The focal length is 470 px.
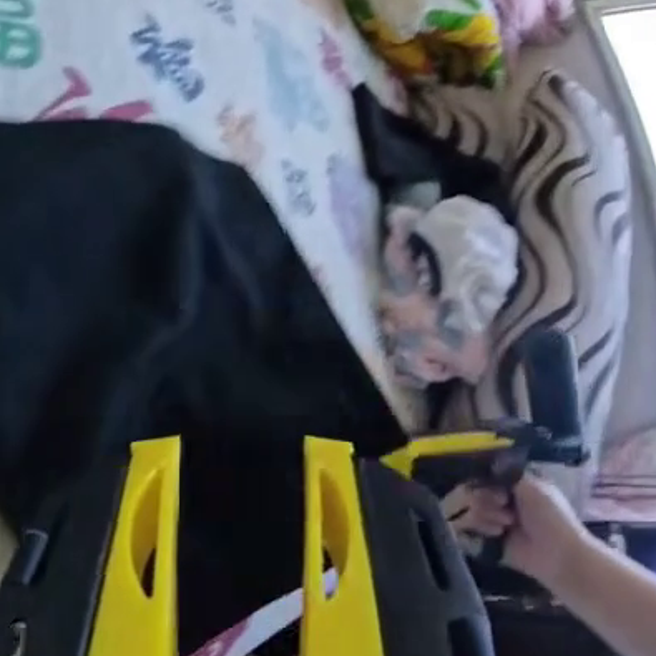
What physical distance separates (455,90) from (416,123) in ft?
1.124

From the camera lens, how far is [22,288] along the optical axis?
0.252 m

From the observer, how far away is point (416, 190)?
34.23 inches

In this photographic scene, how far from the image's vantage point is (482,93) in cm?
123.3

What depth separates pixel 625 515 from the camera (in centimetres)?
99.6

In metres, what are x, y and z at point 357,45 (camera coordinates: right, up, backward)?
(0.089, 0.643, -0.991)

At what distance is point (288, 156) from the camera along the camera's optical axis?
1.983 feet

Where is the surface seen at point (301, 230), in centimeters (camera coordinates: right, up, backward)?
(-3.1, 12.6, -60.1)

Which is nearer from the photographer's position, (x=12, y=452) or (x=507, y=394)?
(x=12, y=452)

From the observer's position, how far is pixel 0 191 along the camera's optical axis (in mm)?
249

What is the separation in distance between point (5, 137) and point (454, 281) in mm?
664

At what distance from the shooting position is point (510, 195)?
98.4cm

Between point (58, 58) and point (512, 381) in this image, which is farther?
point (512, 381)

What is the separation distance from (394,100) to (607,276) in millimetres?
626

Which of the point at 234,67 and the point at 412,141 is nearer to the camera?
the point at 234,67

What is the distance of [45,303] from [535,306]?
2.666ft

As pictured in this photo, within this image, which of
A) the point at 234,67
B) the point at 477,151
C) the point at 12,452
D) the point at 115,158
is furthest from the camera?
the point at 477,151

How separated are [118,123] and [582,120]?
109.6 cm

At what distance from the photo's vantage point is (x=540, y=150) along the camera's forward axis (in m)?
1.000

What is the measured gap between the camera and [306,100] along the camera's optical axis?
68.7 centimetres

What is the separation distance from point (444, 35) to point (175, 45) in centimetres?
83.8

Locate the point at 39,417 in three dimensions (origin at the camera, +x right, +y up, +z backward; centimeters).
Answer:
(-17.3, -4.8, -24.2)

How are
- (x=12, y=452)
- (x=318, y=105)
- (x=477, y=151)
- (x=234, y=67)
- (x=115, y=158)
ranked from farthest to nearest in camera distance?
(x=477, y=151)
(x=318, y=105)
(x=234, y=67)
(x=115, y=158)
(x=12, y=452)
